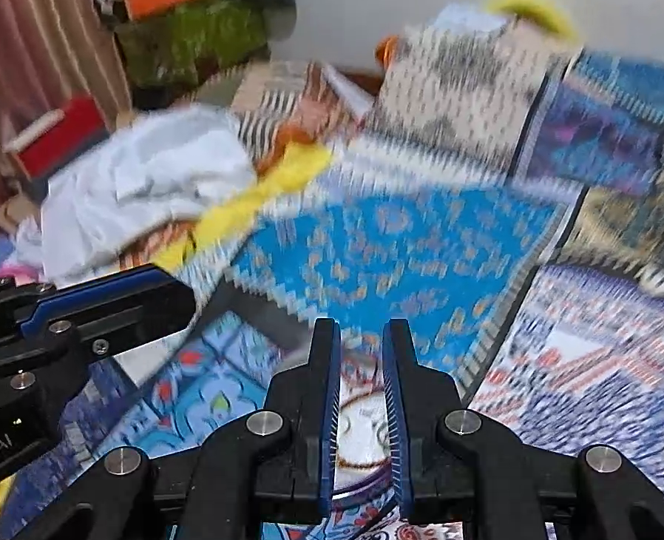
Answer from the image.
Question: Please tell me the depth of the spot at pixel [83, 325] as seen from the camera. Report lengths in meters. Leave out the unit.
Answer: 0.119

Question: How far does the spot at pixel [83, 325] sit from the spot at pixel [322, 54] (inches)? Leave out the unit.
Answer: 70.1

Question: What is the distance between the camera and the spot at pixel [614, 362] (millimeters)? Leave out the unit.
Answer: 256

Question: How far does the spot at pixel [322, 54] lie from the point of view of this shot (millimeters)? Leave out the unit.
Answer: 1673

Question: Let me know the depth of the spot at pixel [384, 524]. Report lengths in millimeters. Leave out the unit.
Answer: 213

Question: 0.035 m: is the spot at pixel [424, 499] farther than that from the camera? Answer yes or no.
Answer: Yes

